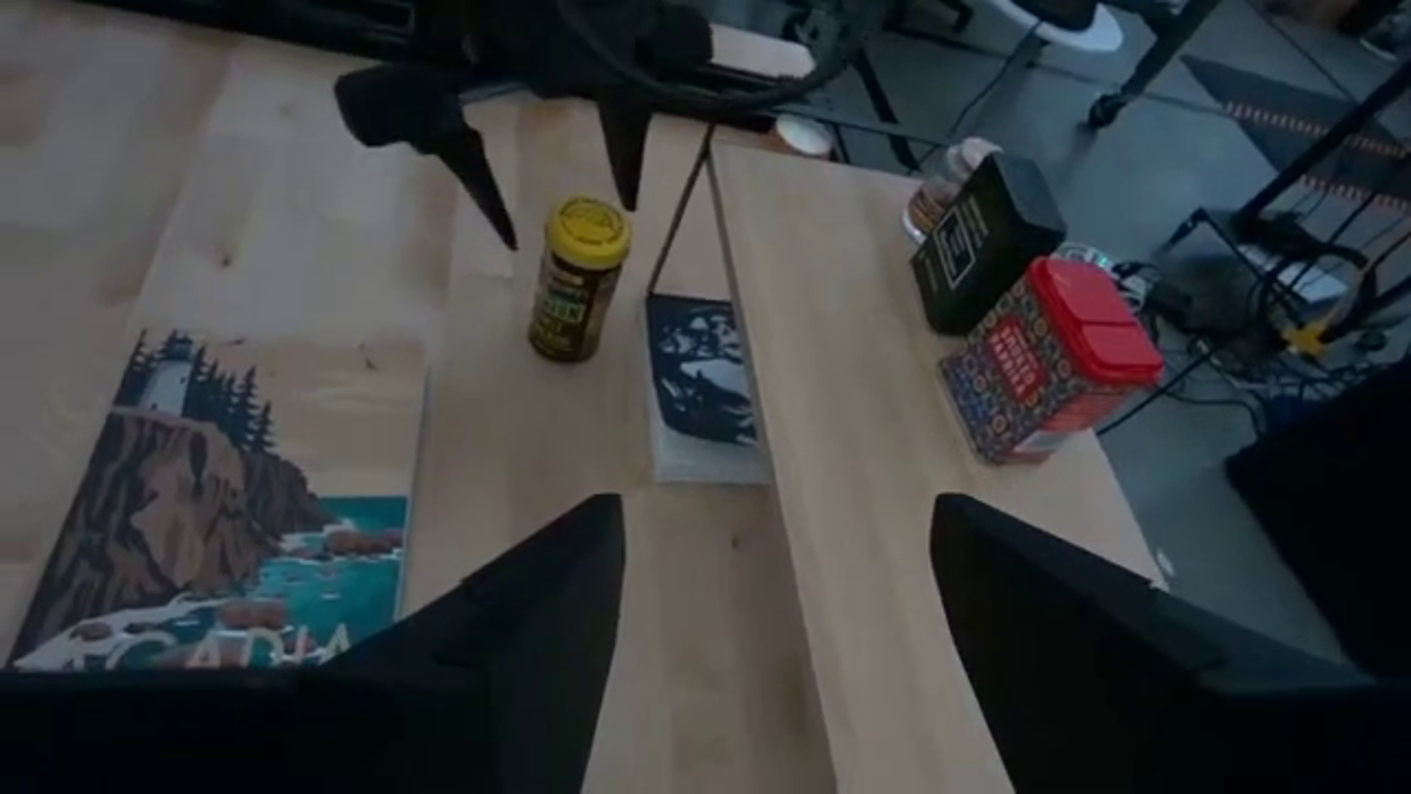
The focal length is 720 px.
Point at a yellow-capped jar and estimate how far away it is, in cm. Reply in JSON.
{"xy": [585, 230], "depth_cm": 41.1}
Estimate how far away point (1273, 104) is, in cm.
356.4
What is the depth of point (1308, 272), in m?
2.25
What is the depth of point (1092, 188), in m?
2.52
